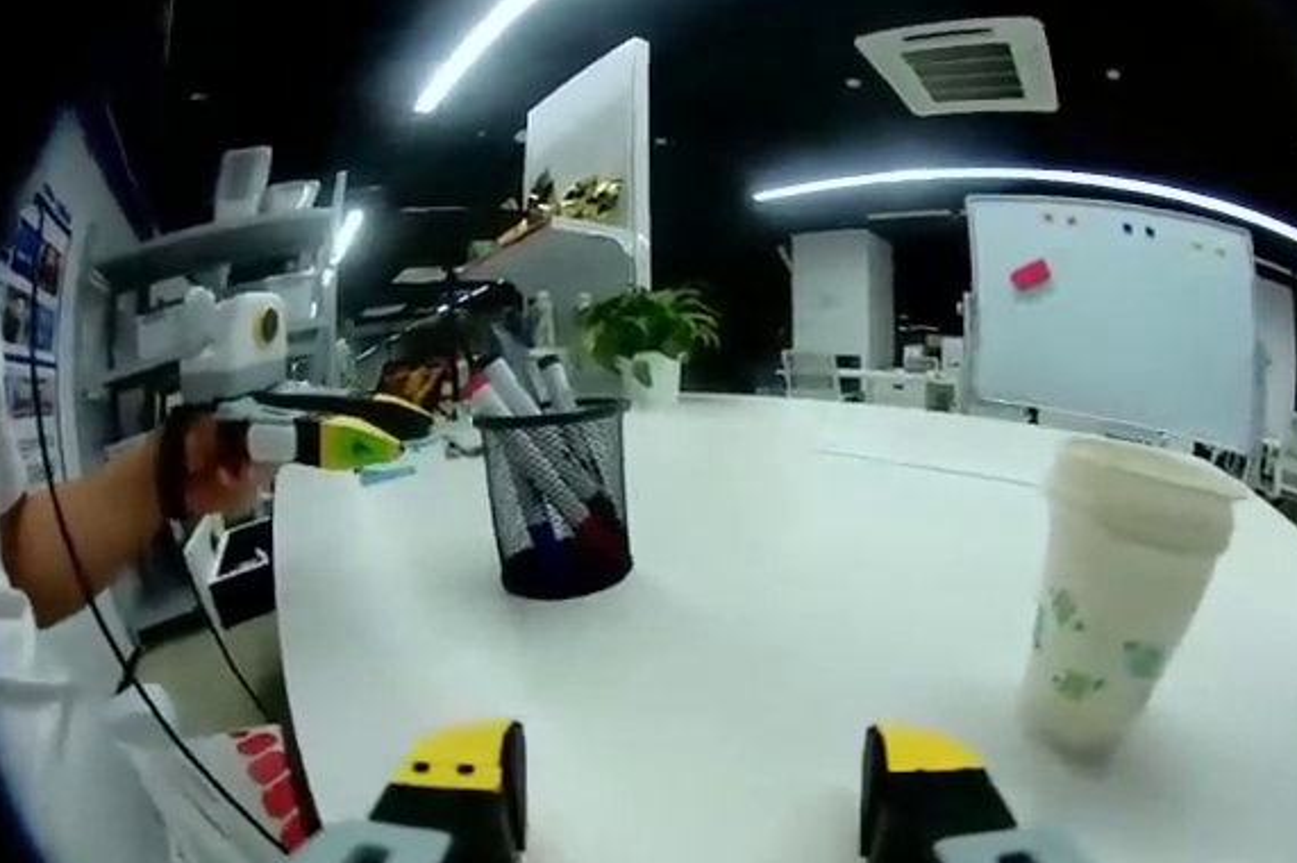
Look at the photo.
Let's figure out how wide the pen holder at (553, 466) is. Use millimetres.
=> Around 72 millimetres
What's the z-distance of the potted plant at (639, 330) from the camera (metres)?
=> Around 1.034 metres
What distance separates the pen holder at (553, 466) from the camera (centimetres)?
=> Around 22.8 centimetres
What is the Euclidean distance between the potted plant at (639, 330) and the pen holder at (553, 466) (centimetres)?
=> Around 88.8 centimetres
